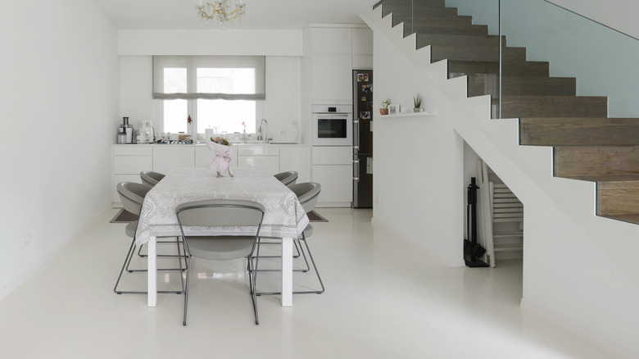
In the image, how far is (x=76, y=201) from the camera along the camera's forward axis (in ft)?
21.1

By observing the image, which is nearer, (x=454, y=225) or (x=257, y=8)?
(x=454, y=225)

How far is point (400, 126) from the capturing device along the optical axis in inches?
255

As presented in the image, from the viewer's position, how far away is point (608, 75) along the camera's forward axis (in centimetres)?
406

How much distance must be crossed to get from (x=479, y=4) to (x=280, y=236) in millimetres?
2921

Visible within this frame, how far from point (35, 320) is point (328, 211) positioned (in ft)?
17.5

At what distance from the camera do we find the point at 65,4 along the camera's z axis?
19.5 feet

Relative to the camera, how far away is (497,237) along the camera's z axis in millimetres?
5402

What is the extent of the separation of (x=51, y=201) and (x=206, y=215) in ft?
8.47

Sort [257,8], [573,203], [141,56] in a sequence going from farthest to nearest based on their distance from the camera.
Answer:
[141,56] > [257,8] > [573,203]

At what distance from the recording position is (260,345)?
330cm

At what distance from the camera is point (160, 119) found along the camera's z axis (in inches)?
367

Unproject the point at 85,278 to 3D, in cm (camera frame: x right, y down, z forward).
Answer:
(-197, 83, 477)

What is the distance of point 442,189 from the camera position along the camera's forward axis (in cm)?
539

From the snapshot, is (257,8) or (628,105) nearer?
(628,105)

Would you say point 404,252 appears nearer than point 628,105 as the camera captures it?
No

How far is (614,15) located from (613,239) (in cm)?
200

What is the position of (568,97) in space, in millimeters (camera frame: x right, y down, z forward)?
(1919, -627, 4367)

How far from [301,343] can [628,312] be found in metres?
1.81

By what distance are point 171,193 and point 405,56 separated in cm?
335

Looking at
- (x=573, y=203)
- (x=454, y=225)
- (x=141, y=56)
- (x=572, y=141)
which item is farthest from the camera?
(x=141, y=56)

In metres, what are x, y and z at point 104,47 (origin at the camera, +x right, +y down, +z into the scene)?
(-3.00, -1.85, 7.92)

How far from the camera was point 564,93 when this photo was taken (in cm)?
445
